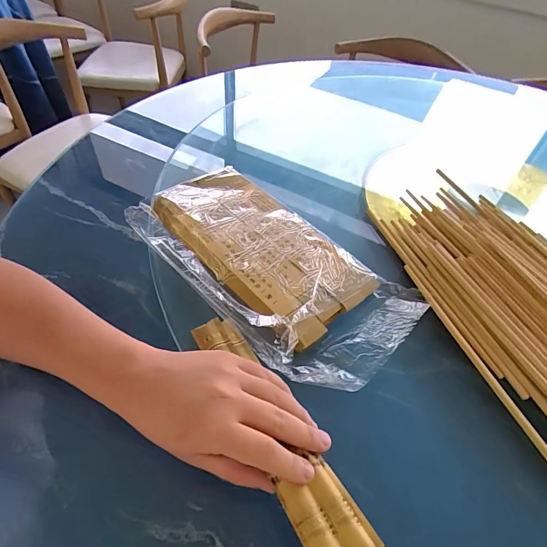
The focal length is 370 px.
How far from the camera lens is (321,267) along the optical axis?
16.02 inches

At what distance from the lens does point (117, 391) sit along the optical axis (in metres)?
0.291

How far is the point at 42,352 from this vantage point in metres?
0.311

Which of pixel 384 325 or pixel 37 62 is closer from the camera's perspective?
pixel 384 325

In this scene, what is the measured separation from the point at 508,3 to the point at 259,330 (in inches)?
70.80

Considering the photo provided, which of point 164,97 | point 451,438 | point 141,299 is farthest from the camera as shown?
point 164,97

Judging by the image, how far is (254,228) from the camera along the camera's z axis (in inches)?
17.38

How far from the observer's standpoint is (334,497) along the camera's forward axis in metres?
0.266

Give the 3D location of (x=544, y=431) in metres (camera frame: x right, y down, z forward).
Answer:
(0.243, 0.142, 0.333)

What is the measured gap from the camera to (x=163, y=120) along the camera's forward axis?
262.6 centimetres

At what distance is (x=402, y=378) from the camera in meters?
0.384

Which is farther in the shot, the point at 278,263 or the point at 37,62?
the point at 37,62

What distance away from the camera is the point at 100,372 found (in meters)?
0.295

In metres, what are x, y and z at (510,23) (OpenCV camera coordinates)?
(0.954, -1.005, 1.491)

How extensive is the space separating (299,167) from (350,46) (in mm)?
923

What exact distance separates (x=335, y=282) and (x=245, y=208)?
0.153 m

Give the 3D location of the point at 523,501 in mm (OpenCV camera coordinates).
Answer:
(211, 192, 312)

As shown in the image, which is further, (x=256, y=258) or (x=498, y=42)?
(x=498, y=42)

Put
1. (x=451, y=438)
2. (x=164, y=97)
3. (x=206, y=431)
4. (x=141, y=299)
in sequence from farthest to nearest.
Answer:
1. (x=164, y=97)
2. (x=141, y=299)
3. (x=451, y=438)
4. (x=206, y=431)

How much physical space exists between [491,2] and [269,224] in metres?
1.662

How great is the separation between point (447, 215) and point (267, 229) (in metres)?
0.248

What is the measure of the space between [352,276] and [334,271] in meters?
0.020

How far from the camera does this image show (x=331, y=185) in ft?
6.769
